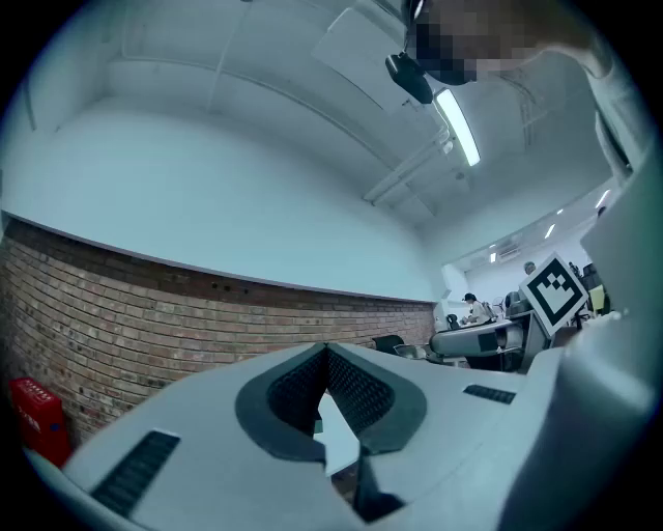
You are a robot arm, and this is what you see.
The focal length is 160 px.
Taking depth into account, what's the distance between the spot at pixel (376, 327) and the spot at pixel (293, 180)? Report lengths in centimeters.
Around 169.8 cm.
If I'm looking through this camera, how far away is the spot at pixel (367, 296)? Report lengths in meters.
Around 1.470 m.
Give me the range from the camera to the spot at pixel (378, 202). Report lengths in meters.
Around 2.245 m.
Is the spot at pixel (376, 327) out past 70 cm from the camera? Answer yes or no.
Yes.
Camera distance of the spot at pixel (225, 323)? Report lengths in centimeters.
Around 78.9 cm.
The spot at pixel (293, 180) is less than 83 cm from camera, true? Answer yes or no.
No.
